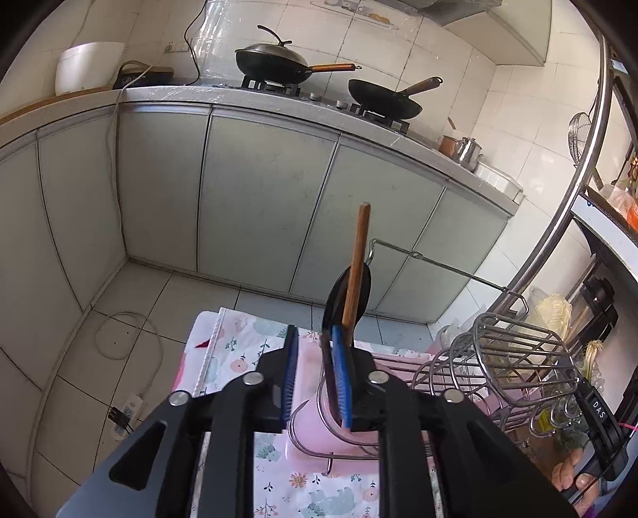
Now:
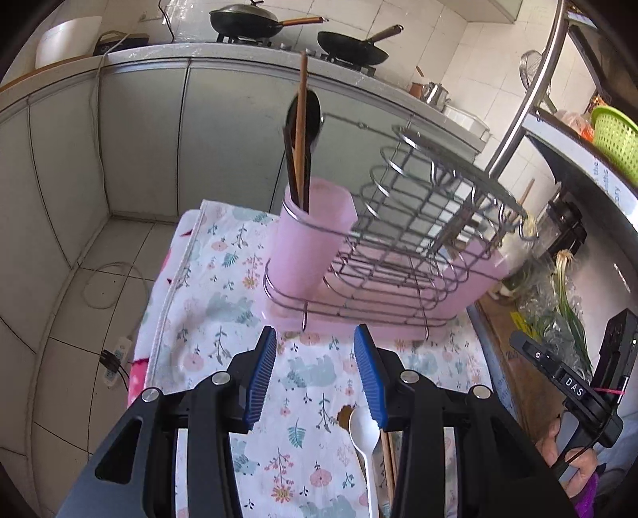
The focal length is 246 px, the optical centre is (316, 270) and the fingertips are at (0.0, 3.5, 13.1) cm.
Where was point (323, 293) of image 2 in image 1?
[349, 448]
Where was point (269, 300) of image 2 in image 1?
[293, 446]
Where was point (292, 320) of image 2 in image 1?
[315, 462]
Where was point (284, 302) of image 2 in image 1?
[308, 452]
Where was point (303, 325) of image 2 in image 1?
[328, 469]
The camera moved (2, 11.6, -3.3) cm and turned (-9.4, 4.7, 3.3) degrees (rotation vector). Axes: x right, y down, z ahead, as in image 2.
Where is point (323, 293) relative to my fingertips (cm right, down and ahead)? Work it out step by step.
In image 1: (349, 448)
Lens distortion: too large to triangulate
Depth by eye ~ 29.1 cm
Right of the camera = (x - centre x) * depth / focal length = (323 - 316) * 29.1 / 246 = 0.8 cm
Down from the camera = (y - centre y) * depth / focal length = (293 - 270) * 29.1 / 246 = 2.7 cm
Offset = (right, down, depth) - fingertips = (0.8, 2.7, 29.1) - (0.0, 3.5, 13.1) = (0.8, -0.8, 16.0) cm
Between the fingers? no
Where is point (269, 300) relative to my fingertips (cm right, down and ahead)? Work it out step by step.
In image 1: (293, 446)
Lens distortion: too large to triangulate
Depth by eye ~ 26.7 cm
Right of the camera = (x - centre x) * depth / focal length = (269 - 316) * 26.7 / 246 = -5.1 cm
Down from the camera = (y - centre y) * depth / focal length = (300 - 270) * 26.7 / 246 = 3.3 cm
Offset = (right, down, depth) - fingertips = (-5.1, 3.3, 26.7) - (0.0, 3.5, 13.1) = (-5.1, -0.2, 13.6) cm
Between the fingers? no
